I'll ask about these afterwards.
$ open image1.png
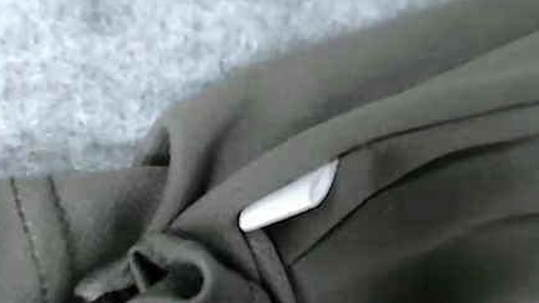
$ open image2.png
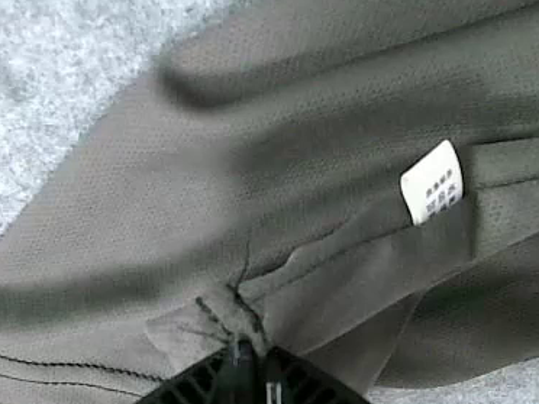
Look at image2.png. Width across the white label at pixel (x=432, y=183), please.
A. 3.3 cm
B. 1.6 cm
B
